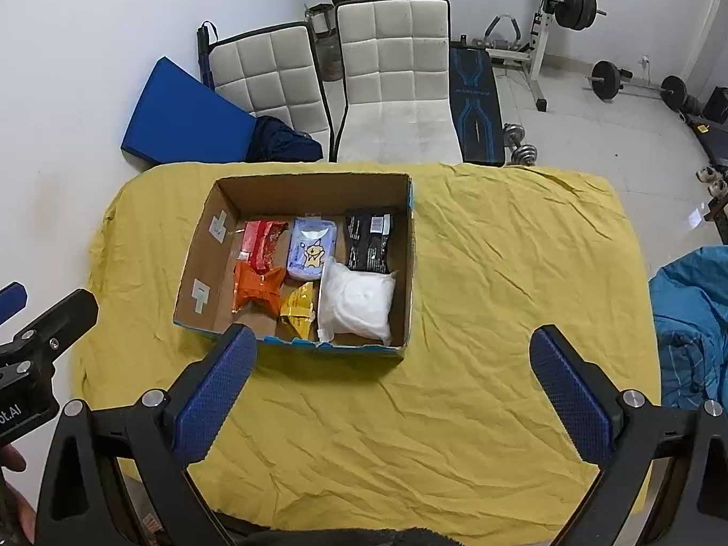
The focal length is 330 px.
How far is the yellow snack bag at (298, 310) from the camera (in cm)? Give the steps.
Actual span ≈ 4.7 cm
Opposite edges: (280, 312), (313, 310)
Apparent span = sqrt((313 - 280)^2 + (312 - 310)^2) = 33 px
Depth = focal length * actual span / apparent span = 330 * 4.7 / 33 = 47.0 cm
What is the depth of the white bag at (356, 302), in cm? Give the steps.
Actual span ≈ 10.1 cm
Opposite edges: (319, 299), (390, 305)
Apparent span = sqrt((390 - 319)^2 + (305 - 299)^2) = 71 px
Depth = focal length * actual span / apparent span = 330 * 10.1 / 71 = 46.9 cm
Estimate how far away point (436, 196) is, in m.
0.589
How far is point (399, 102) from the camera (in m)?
1.209
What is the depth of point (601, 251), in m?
0.510
